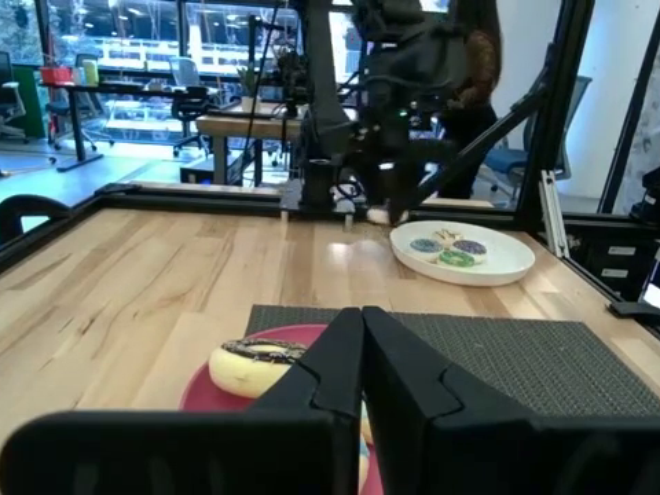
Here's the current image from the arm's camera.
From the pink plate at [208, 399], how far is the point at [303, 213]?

From the pink plate at [208, 399] to the point at [303, 213] it is 472 mm.

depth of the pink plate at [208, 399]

By my estimate, the pink plate at [208, 399] is 308 mm from the camera.

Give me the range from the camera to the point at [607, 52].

The z-distance from the camera to the point at [607, 52] is 3741 mm.

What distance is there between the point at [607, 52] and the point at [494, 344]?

The point at [494, 344] lies at a distance from the point at [607, 52] of about 4304 mm.

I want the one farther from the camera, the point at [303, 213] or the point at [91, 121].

Comparing the point at [91, 121] and the point at [303, 213], the more distant object is the point at [91, 121].

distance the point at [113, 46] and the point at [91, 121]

The point at [113, 46] and the point at [91, 121] sit about 692 mm from each other.

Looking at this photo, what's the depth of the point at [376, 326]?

Measured from the camera, the point at [376, 326] is 92 mm away.

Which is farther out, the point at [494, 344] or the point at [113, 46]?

Of the point at [494, 344] and the point at [113, 46], the more distant from the viewpoint is the point at [113, 46].

